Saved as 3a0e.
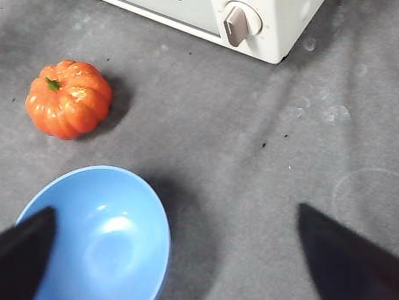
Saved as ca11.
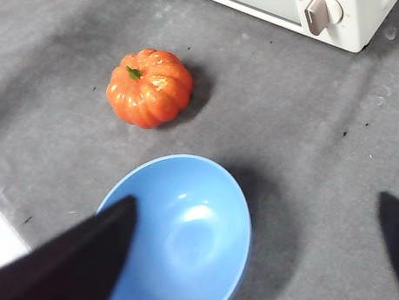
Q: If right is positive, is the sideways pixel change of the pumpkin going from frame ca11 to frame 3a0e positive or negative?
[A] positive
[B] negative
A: B
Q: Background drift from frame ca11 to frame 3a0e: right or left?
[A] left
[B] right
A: A
